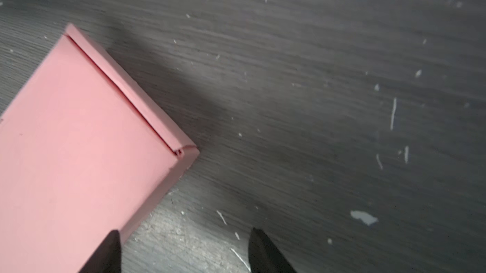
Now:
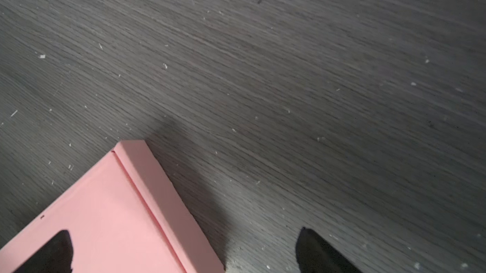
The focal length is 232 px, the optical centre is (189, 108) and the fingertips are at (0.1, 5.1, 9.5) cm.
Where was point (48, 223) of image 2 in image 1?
[8, 125]
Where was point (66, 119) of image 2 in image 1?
[28, 54]
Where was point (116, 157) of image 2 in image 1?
[70, 38]
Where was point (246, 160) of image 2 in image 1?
[203, 40]
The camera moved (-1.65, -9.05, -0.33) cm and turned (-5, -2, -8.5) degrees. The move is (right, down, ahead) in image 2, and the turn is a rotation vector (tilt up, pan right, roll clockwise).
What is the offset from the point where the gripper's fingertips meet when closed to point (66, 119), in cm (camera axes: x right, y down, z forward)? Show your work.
In image 1: (28, 54)
Lens distortion: small
Without the rotation = (28, 54) rotated by (5, 2, 8.5) degrees = (47, 11)
Disparity in y = 11 - 119 = -108 px
Pixels from centre = 11 - 108 = -97 px
Depth = (focal length · move down - pixels from centre · move ahead) / disparity = (232 · (-9.05) - (-97) · (-0.33)) / (-108) = (-2099.6 - 32.01) / (-108) = -2131.61 / (-108) = 19.7 cm
Right of the camera = (x - centre x) · depth / focal length = (66 - 189) · 19.7 / 232 = -10.4 cm
Down from the camera = (y - centre y) · depth / focal length = (119 - 108) · 19.7 / 232 = 0.9 cm
Offset = (right, down, depth) - fingertips = (-10.4, 0.9, 19.7) - (0.1, 5.1, 9.5) = (-10.5, -4.2, 10.2) cm
Would closing now pinch that exact spot? no
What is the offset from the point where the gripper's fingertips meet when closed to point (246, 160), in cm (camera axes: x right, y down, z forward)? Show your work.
In image 1: (203, 40)
Lens distortion: small
Without the rotation = (203, 40) rotated by (5, 2, 8.5) degrees = (223, 21)
Disparity in y = 21 - 160 = -139 px
Pixels from centre = 21 - 108 = -87 px
Depth = (focal length · move down - pixels from centre · move ahead) / disparity = (232 · (-9.05) - (-87) · (-0.33)) / (-139) = (-2099.6 - 28.71) / (-139) = -2128.31 / (-139) = 15.3 cm
Right of the camera ≈ 3.8 cm
Down from the camera ≈ 3.2 cm
Offset = (right, down, depth) - fingertips = (3.8, 3.2, 15.3) - (0.1, 5.1, 9.5) = (3.7, -1.9, 5.8) cm
Would closing now pinch that exact spot? no
